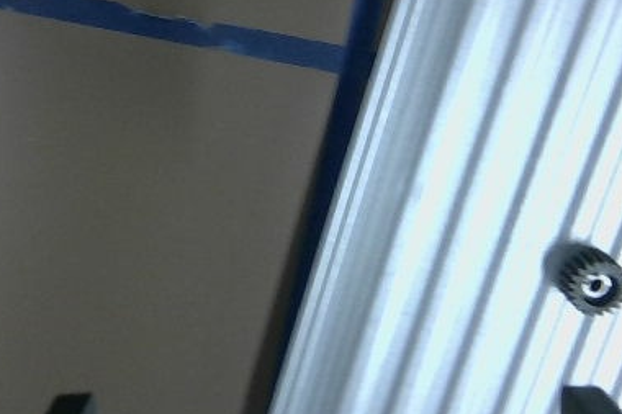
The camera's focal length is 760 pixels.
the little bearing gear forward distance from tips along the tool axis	4.2 inches
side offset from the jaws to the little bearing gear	right by 3.9 inches
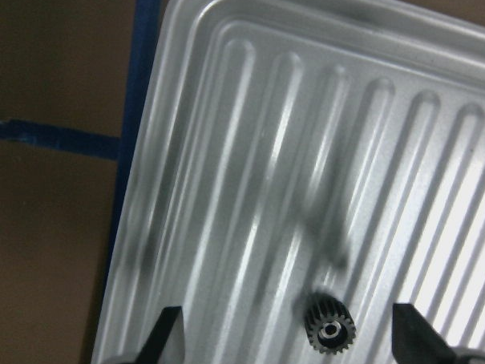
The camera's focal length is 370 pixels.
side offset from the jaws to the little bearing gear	right by 0.8 inches
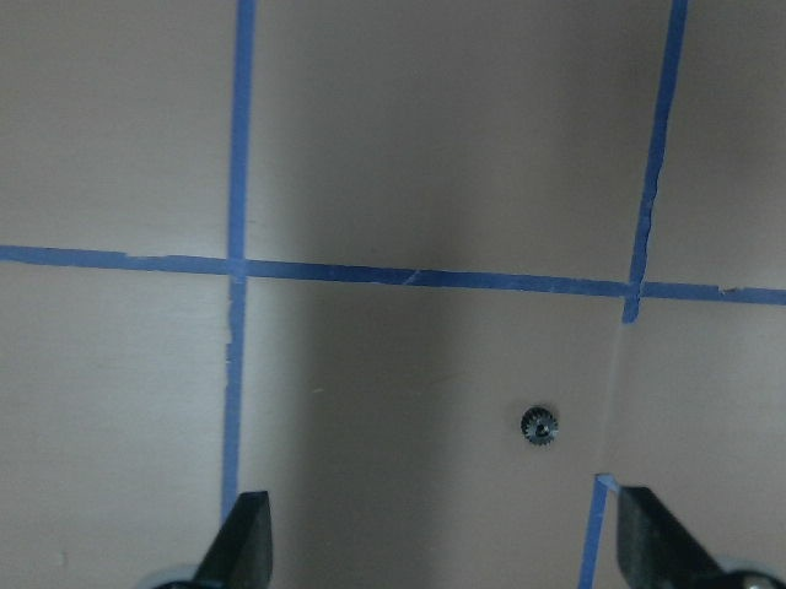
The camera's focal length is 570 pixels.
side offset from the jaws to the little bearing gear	right by 3.0 inches
